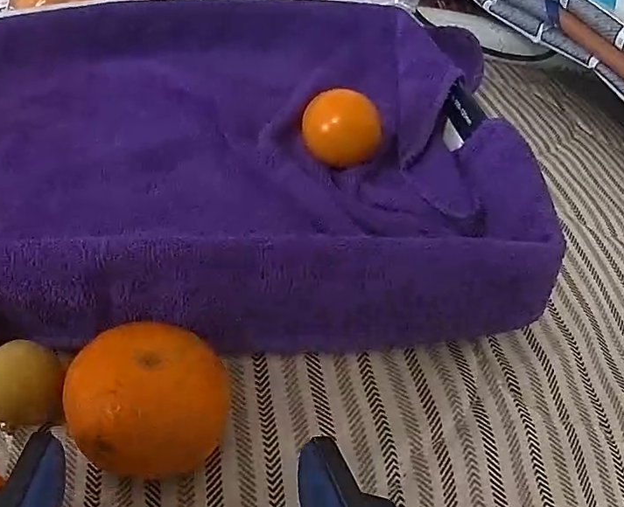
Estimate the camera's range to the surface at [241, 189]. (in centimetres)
20.4 centimetres.
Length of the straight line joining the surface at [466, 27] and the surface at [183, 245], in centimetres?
28.3 centimetres.
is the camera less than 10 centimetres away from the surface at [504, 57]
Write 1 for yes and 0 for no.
0
